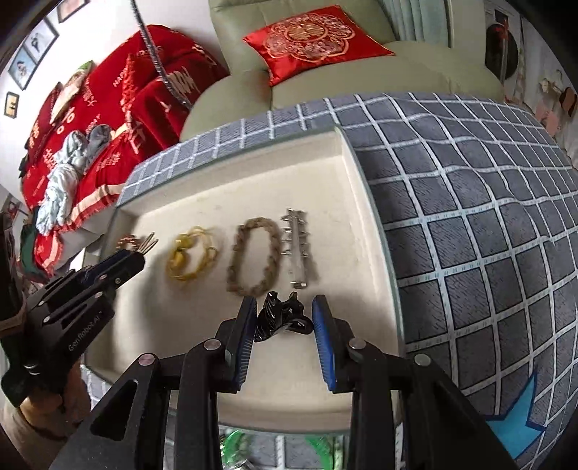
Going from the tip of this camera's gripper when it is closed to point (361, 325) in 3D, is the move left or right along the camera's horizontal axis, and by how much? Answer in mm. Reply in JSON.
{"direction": "right", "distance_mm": 48}

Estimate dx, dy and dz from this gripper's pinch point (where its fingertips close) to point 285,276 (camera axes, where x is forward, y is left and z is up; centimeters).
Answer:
(2.5, -0.1, 1.6)

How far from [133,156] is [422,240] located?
0.941 metres

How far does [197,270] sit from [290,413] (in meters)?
0.130

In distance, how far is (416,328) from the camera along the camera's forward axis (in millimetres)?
114

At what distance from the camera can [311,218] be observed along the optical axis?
16.8cm

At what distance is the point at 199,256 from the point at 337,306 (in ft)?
0.400

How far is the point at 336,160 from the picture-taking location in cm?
18.6

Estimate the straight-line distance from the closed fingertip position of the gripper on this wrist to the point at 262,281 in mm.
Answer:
31

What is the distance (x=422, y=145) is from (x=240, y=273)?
204 millimetres

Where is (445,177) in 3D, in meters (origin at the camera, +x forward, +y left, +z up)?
(0.147, -0.140, 0.060)

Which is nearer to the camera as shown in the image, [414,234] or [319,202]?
[414,234]

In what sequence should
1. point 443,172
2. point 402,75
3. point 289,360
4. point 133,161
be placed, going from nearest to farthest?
1. point 289,360
2. point 443,172
3. point 402,75
4. point 133,161

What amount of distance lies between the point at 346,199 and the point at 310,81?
49.6 cm

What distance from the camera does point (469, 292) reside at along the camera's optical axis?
0.109 meters

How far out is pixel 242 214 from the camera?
19.1 centimetres

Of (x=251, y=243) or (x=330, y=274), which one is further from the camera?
(x=251, y=243)

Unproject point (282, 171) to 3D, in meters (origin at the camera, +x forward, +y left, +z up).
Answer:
(0.200, 0.000, 0.071)

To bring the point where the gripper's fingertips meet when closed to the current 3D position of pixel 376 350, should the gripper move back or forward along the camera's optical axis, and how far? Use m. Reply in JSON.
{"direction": "back", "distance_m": 0.061}

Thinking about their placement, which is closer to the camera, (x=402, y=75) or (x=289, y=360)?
(x=289, y=360)

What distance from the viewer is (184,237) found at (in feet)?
0.616

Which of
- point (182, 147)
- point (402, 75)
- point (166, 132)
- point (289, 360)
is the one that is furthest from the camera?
point (166, 132)

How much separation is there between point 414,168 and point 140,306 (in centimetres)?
29.0

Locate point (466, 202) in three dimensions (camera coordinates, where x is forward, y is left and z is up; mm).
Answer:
(133, -150, 36)

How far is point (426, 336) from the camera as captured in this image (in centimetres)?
11.0

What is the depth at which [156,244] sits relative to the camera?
0.701 feet

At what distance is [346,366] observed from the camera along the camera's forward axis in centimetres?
6.5
